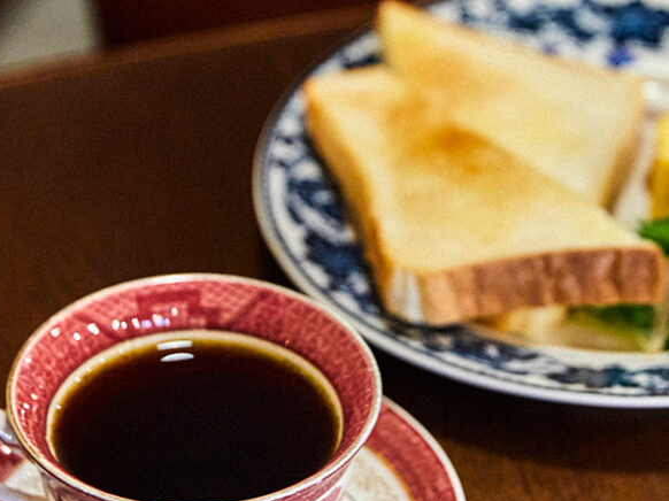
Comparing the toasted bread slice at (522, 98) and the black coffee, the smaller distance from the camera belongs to the black coffee.
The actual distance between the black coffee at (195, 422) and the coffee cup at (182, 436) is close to 0.7 centimeters.
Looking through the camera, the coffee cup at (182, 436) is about 41.9 centimeters away.
